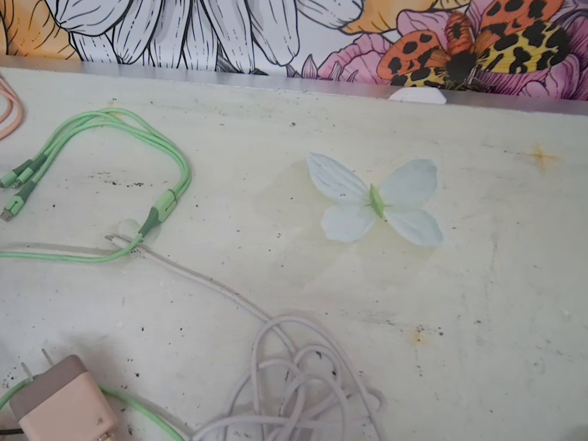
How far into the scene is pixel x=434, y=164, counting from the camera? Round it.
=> 34 centimeters
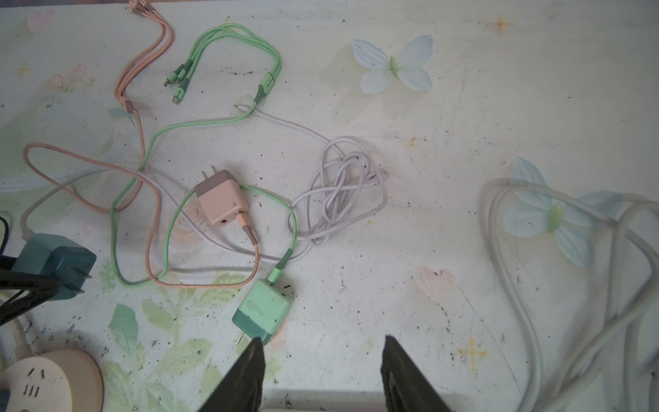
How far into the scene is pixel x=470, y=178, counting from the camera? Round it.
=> 25 centimeters
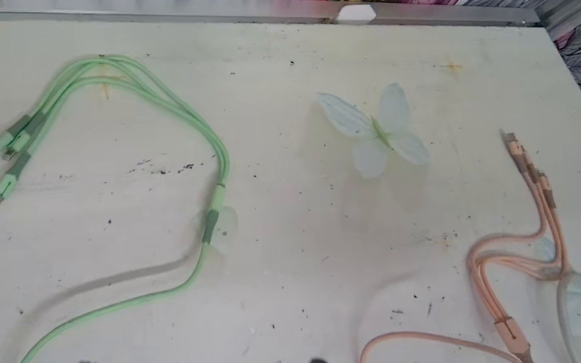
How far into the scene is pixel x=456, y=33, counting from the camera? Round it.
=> 54 centimeters
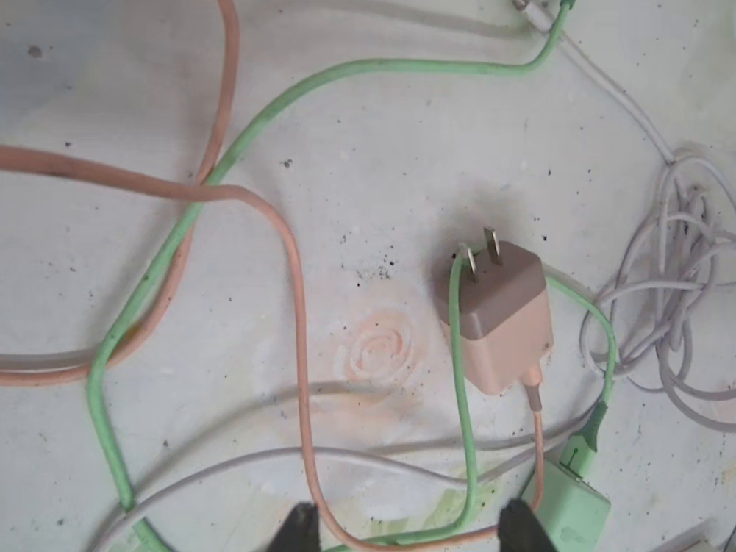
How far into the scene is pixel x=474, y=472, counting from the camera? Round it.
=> 21 centimeters
